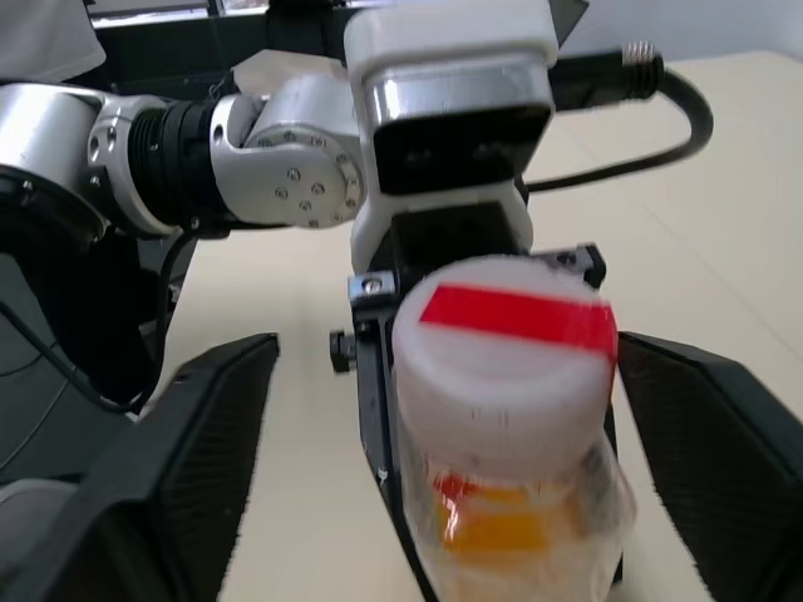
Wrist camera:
Exceeds 0.066 m in width: the white cap at (506, 339)? (yes/no)
=> No.
